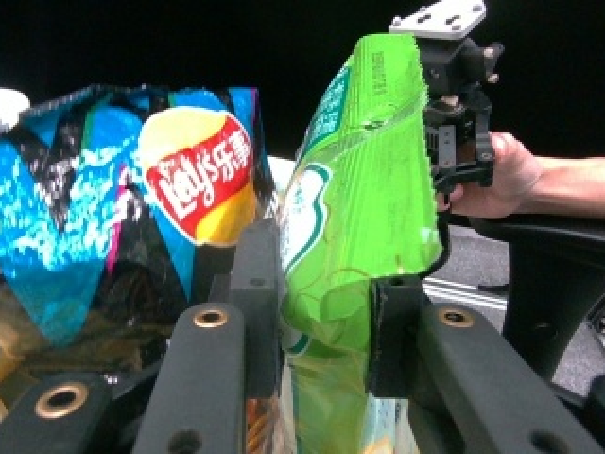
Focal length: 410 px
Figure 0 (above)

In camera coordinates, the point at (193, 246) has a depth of 132 millimetres.
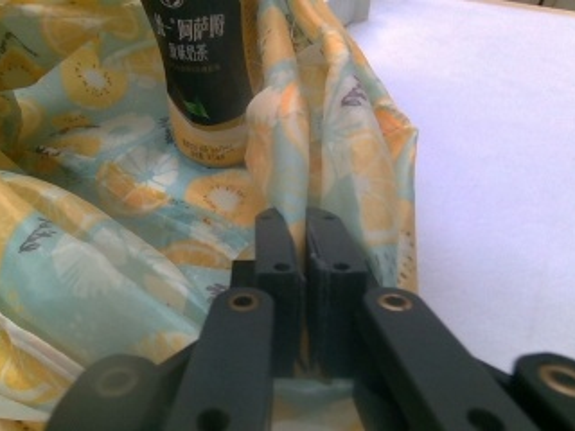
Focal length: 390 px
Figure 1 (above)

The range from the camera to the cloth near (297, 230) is 98 millimetres.
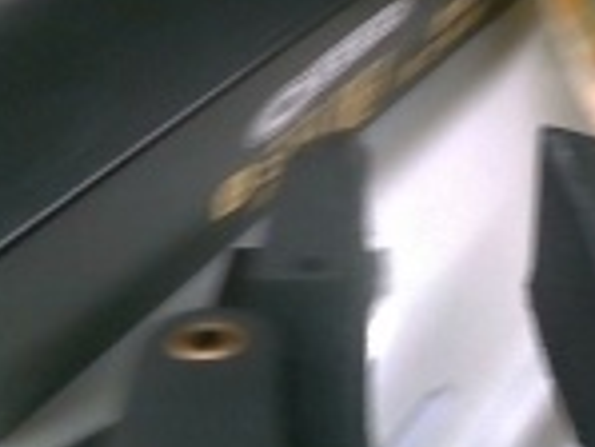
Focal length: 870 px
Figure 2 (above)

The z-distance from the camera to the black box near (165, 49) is 134 millimetres.
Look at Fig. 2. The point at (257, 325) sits 74 millimetres from the camera.
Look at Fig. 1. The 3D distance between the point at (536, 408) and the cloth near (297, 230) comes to 57 millimetres.
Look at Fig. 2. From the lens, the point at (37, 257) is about 124 millimetres away.
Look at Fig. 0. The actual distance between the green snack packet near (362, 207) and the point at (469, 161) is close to 214 millimetres.
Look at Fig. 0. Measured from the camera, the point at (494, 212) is 375 millimetres away.
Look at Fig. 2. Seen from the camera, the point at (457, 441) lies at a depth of 164 millimetres.
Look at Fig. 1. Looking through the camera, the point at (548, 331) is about 163 millimetres away.
